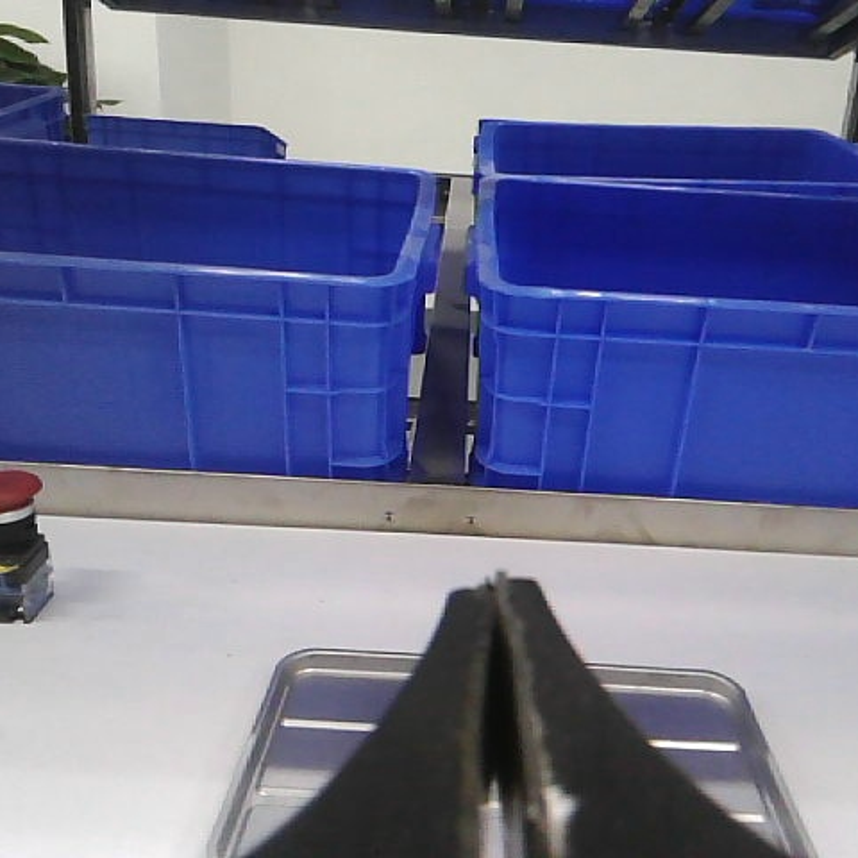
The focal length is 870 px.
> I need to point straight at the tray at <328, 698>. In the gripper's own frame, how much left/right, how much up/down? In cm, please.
Left 7.7 cm, then down 20.9 cm.
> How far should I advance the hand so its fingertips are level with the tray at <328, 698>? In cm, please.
~25.3 cm.
